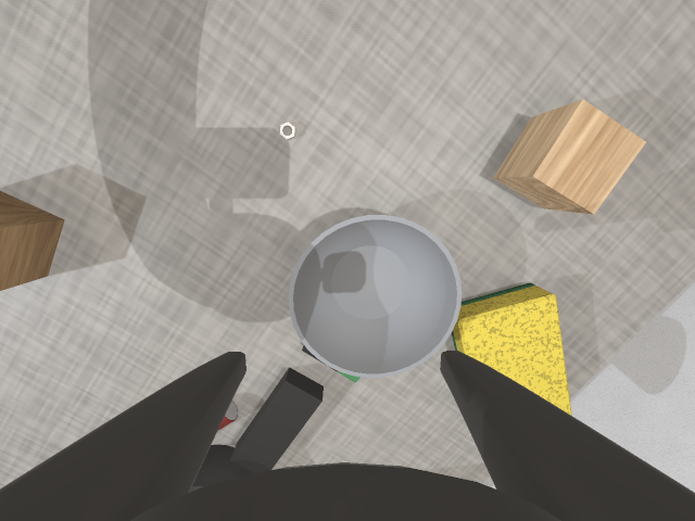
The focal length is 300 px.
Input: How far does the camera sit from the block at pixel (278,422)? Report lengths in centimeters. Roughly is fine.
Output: ~24 centimeters.
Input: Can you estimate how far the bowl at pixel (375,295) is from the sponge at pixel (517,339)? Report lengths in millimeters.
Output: ~106 millimeters.
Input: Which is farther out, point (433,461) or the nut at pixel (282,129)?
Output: Point (433,461).
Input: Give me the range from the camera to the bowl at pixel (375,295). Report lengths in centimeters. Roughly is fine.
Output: ~23 centimeters.
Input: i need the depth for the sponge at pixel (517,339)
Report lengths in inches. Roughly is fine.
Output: ~9 inches.
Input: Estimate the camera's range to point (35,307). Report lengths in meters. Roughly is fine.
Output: ~0.23 meters.
